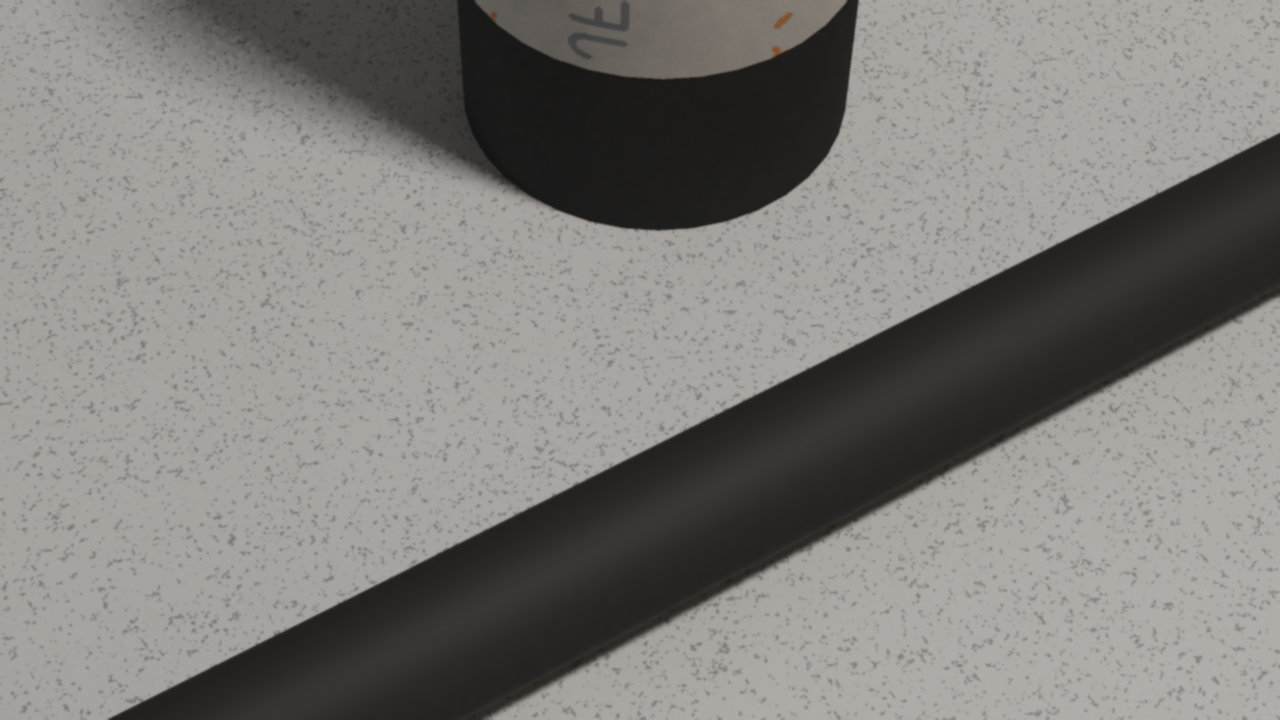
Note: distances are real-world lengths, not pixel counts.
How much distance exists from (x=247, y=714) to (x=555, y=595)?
50 millimetres

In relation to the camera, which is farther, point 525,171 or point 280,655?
point 525,171

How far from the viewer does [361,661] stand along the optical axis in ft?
1.101

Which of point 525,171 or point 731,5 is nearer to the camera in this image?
point 731,5

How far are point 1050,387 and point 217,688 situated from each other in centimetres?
14.7

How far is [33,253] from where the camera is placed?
417mm

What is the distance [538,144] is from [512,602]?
0.342ft

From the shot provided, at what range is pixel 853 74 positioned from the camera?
449mm

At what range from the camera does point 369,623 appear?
33.9 centimetres

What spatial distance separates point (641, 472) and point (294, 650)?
6.2 cm

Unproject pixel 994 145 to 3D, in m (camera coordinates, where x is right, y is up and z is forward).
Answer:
(0.069, 0.042, 0.437)

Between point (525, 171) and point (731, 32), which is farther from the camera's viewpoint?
point (525, 171)

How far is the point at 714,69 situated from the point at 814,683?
0.353 feet

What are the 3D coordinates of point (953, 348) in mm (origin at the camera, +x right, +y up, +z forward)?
(52, 2, 374)

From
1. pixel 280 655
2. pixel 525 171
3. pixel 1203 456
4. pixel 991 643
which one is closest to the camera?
pixel 280 655

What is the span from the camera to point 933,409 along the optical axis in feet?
1.214

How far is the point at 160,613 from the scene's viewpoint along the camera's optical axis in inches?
14.54

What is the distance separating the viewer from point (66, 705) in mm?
359

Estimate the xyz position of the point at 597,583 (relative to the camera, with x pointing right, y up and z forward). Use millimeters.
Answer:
(-7, -35, 348)

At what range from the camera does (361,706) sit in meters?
0.334

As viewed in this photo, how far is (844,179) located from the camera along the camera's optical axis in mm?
431

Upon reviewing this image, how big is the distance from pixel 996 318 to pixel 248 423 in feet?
0.428

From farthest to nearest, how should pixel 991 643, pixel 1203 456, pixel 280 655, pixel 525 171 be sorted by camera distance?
pixel 525 171
pixel 1203 456
pixel 991 643
pixel 280 655
